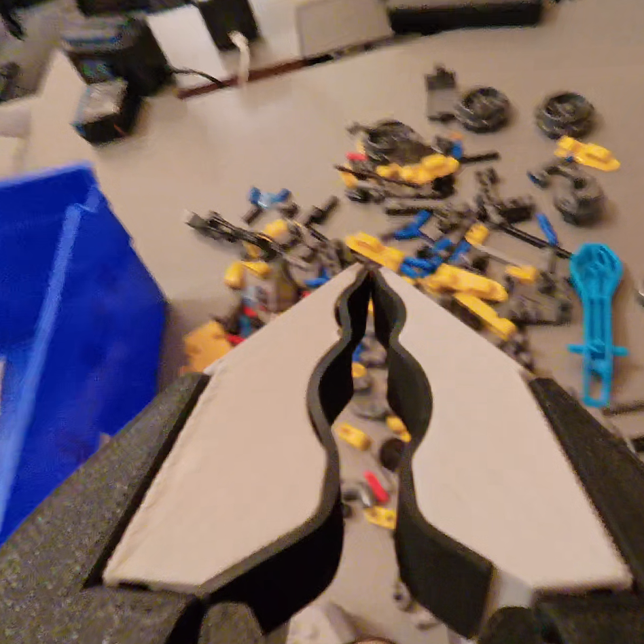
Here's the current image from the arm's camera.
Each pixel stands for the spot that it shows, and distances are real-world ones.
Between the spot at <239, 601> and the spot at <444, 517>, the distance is 2.7 centimetres.
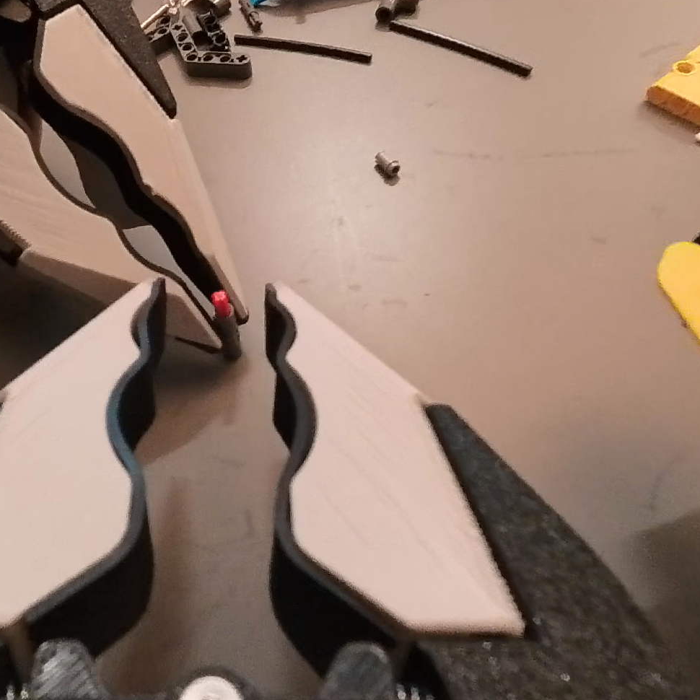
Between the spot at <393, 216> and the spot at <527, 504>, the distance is 15.1 centimetres.
